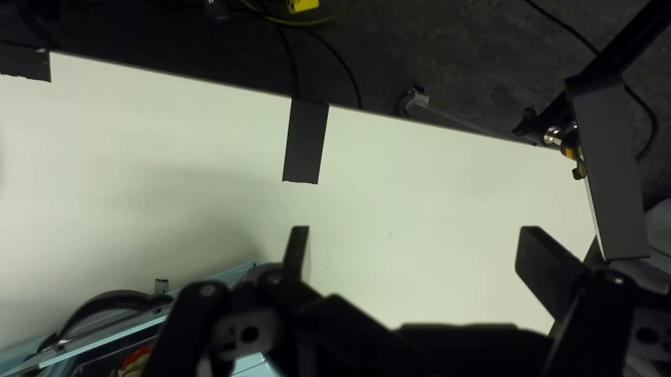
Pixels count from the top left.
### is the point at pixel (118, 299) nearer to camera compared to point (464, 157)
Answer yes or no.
yes

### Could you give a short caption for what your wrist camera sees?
A black gripper is above a white tabletop with dark tape on it and part of a light blue container at the lower left.

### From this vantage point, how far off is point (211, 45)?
114 cm

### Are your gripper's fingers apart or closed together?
The gripper's fingers are spread apart.

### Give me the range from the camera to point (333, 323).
9 cm

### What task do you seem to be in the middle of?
The exact task isn't clear, but the gripper is held over a mostly bare white table near an open container.

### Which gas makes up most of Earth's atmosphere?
Nitrogen

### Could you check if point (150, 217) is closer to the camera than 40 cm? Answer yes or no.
no

